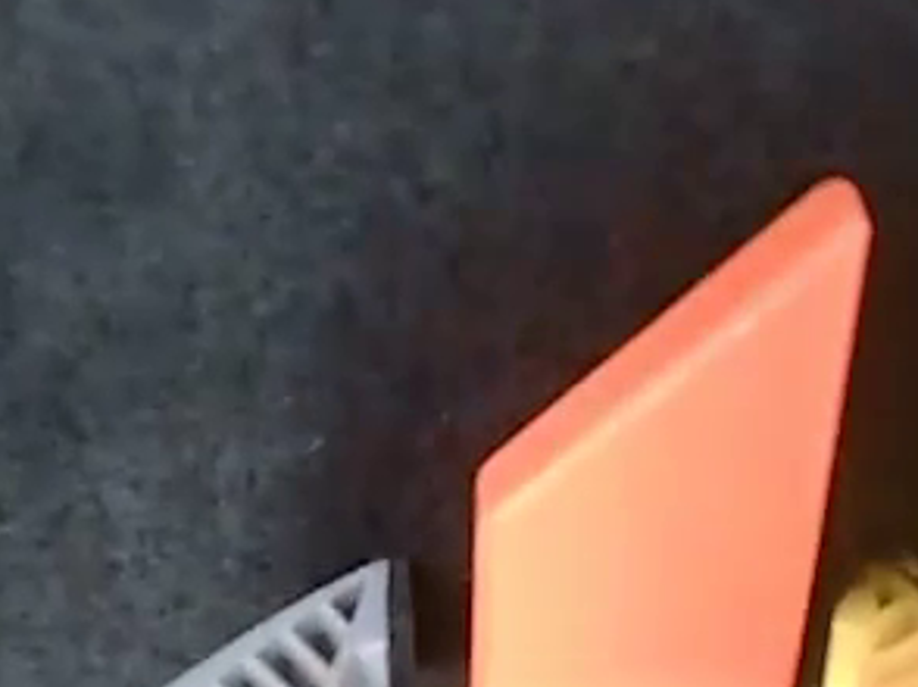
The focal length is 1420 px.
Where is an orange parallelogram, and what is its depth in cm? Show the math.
Pixel: (651, 510)
Endpoints: (476, 547), (806, 602)
Span in pixels = sqrt((806 - 476)**2 + (602 - 547)**2) = 335 px
Actual span ~ 2.6 cm
Depth = focal length * actual span / span in pixels = 1420 * 2.6 / 335 = 11.0 cm
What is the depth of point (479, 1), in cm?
8.9
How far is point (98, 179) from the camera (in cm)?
9.5
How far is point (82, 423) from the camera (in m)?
0.103
